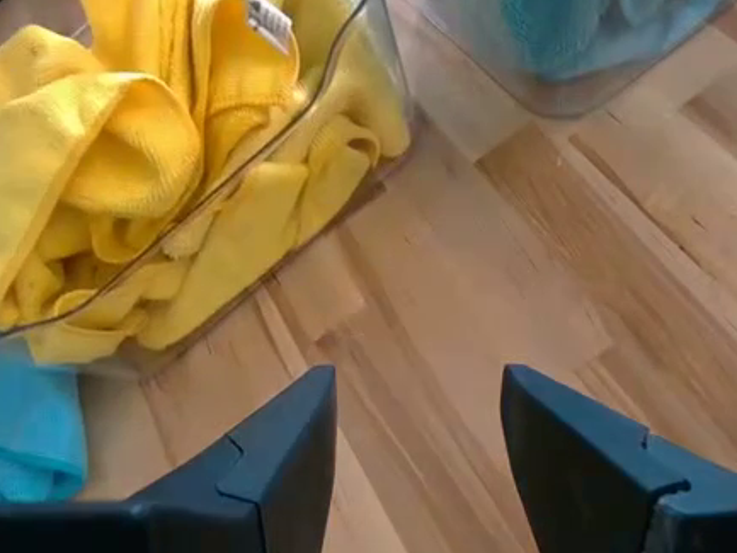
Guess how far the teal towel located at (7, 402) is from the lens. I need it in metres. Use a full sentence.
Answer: Along the camera's viewing axis, the teal towel located at (7, 402) is 0.318 m out.
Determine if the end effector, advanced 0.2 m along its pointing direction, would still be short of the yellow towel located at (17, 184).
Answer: no
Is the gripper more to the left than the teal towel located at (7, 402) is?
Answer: no
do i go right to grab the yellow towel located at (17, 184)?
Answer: no
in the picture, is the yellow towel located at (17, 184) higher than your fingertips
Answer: Yes.
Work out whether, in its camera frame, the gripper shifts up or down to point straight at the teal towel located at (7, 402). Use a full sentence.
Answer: To point right at the teal towel located at (7, 402), the image-frame shift for the gripper is down.
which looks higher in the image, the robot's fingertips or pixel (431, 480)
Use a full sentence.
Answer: In the image, the robot's fingertips appear higher than pixel (431, 480).
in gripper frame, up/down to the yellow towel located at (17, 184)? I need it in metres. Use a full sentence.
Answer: Relative to where the jaws point in the wrist view, the yellow towel located at (17, 184) is 0.019 m up.
